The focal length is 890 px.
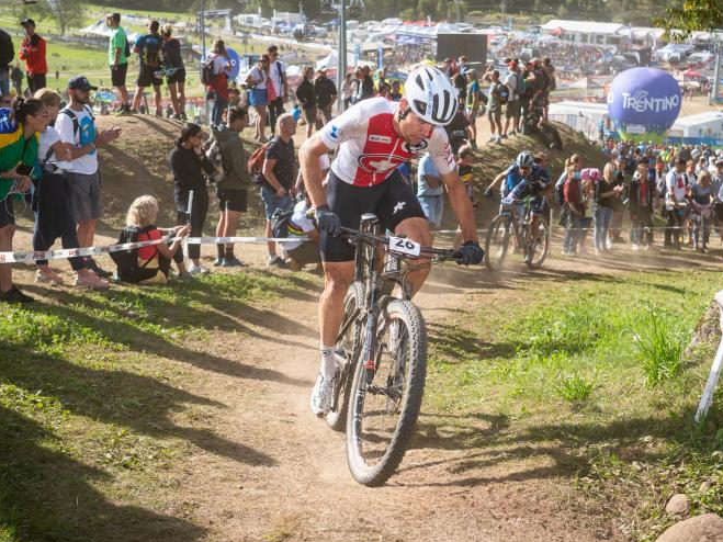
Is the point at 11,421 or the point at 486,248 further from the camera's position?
the point at 486,248

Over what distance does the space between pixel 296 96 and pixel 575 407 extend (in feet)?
55.0

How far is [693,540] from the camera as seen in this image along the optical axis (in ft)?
14.8

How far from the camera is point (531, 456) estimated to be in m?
5.79

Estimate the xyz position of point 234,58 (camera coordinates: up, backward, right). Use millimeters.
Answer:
(5102, -21375, -3056)

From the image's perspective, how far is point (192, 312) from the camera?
9.87 metres

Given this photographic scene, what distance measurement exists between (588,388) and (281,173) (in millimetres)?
7070

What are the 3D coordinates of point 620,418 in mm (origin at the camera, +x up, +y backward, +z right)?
(-1008, -6058, 1769)

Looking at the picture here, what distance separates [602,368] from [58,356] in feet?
14.5

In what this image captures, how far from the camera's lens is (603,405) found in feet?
20.7

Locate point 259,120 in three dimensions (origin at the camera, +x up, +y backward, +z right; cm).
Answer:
(355, -2094, -240)

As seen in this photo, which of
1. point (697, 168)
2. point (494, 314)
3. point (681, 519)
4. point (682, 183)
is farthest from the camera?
point (697, 168)

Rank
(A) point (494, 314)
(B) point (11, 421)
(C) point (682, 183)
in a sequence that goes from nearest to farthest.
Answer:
(B) point (11, 421) < (A) point (494, 314) < (C) point (682, 183)

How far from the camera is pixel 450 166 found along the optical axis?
6.38 metres

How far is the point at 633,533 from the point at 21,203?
507 inches

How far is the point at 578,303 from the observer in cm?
1186

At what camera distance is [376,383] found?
575 centimetres

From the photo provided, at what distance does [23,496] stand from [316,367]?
157 inches

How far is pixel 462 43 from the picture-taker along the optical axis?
133 ft

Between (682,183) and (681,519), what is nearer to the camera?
(681,519)

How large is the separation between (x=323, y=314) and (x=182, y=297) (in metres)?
4.26

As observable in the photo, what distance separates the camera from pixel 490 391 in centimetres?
738

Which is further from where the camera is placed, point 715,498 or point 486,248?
point 486,248
